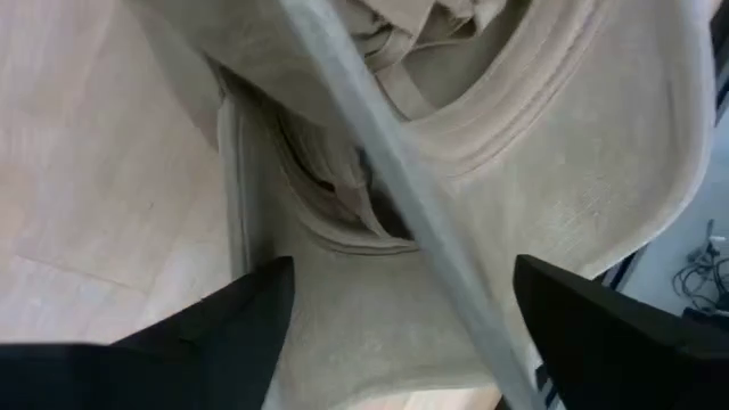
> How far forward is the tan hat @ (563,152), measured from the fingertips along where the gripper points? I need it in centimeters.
5.0
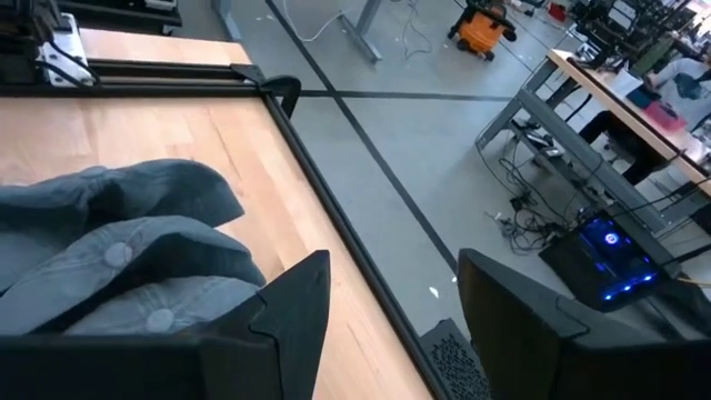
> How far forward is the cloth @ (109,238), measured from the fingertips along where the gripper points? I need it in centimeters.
13.1
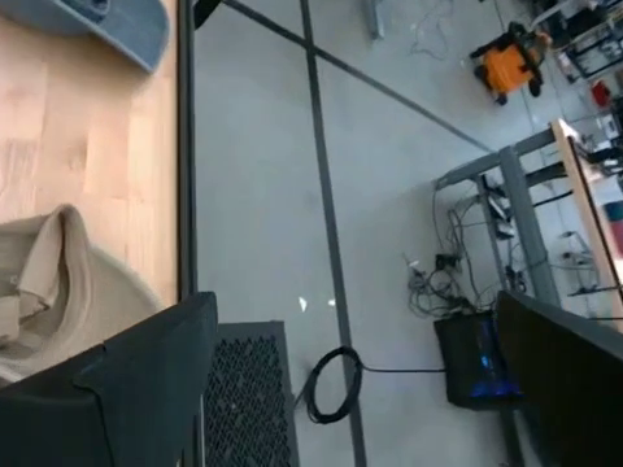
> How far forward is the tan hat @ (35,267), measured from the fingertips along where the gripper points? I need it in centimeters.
26.0
